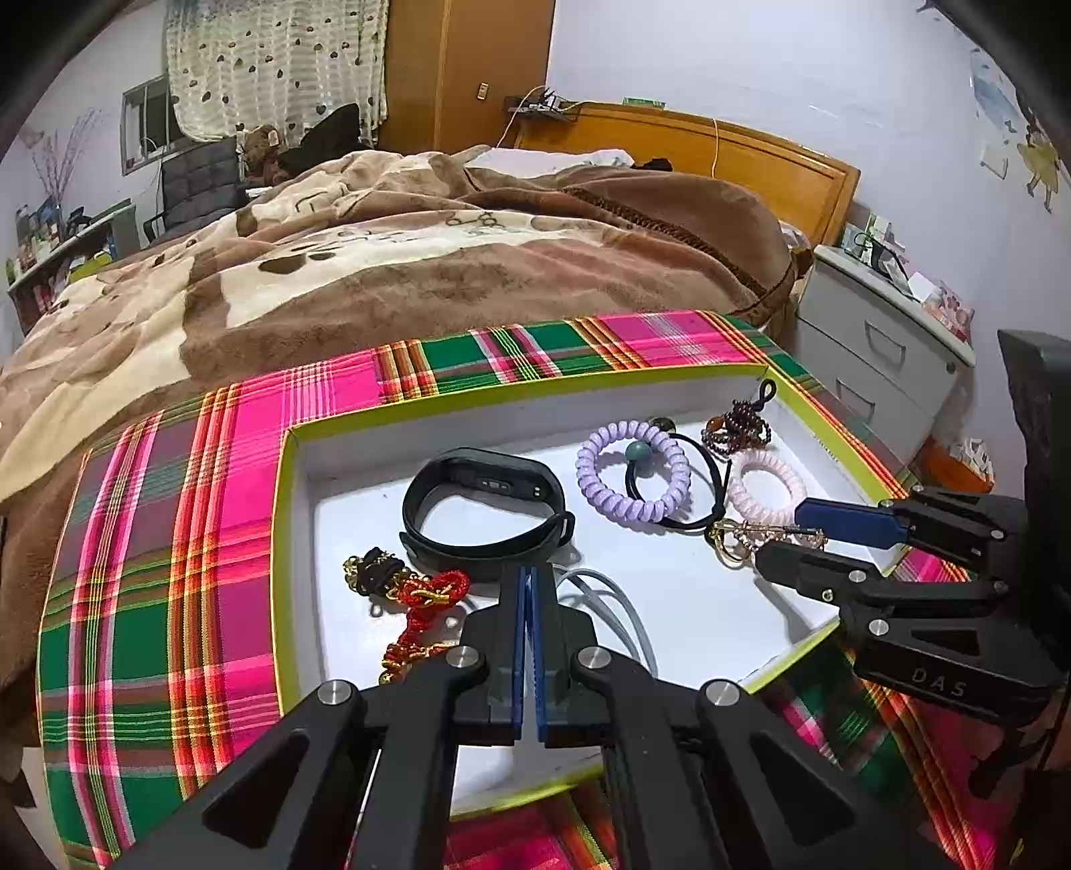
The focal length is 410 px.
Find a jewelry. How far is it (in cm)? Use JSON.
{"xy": [604, 500], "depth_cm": 17.5}
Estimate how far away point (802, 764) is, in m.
0.04
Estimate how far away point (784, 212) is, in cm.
83.8
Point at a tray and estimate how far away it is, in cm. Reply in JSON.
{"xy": [711, 620], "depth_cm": 14.5}
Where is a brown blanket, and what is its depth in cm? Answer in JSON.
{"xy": [369, 249], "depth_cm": 53.9}
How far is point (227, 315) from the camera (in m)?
0.41
